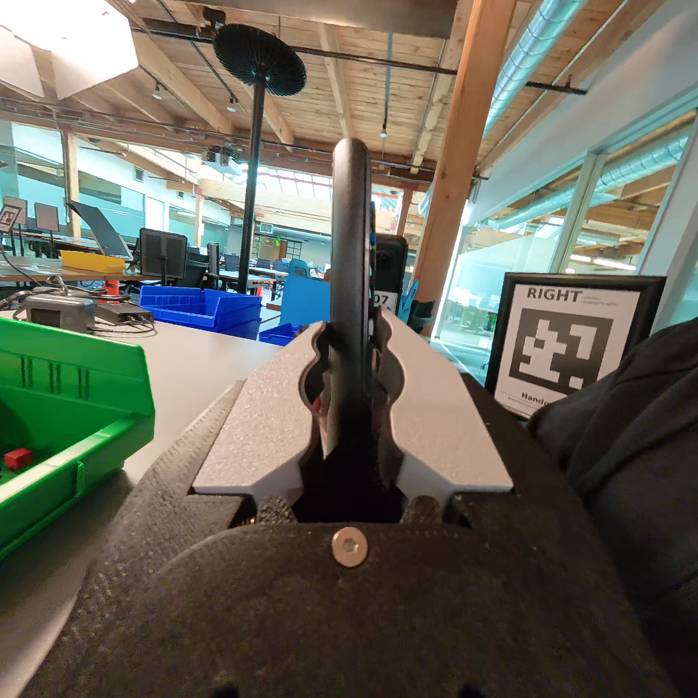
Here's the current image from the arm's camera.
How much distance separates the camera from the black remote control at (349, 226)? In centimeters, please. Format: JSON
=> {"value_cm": 12.7}
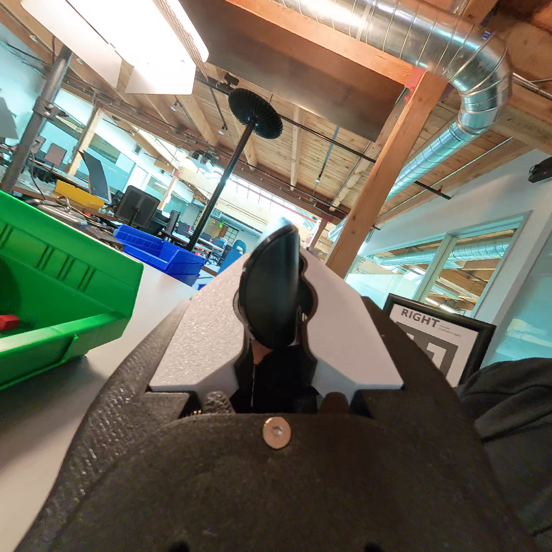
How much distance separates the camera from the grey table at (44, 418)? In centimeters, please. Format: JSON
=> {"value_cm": 15.6}
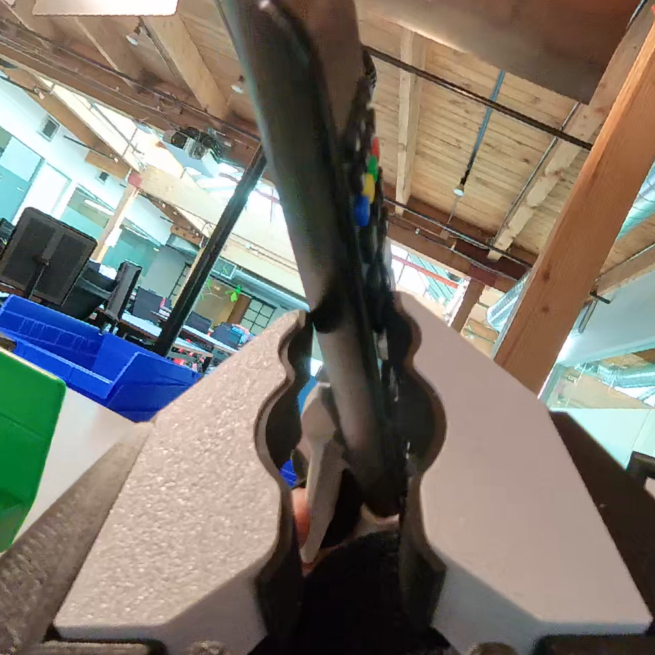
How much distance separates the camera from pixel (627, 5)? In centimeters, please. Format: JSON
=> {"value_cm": 222.7}
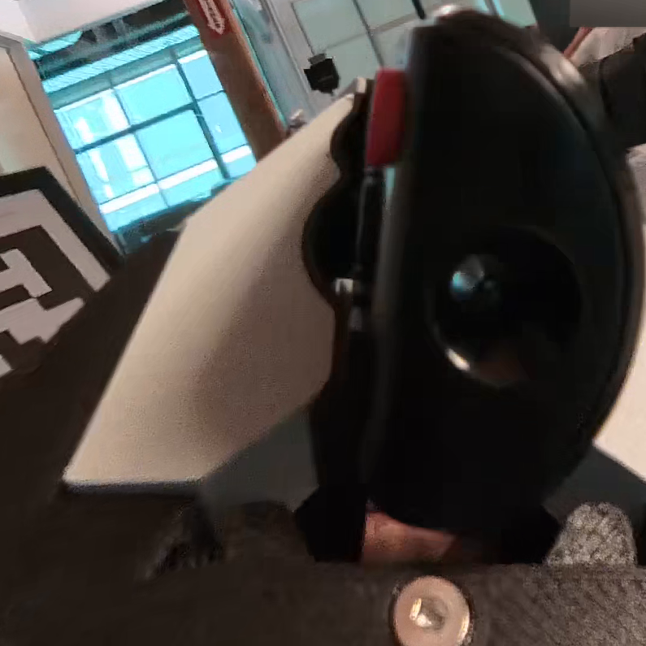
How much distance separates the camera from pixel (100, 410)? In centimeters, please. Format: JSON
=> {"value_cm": 7.9}
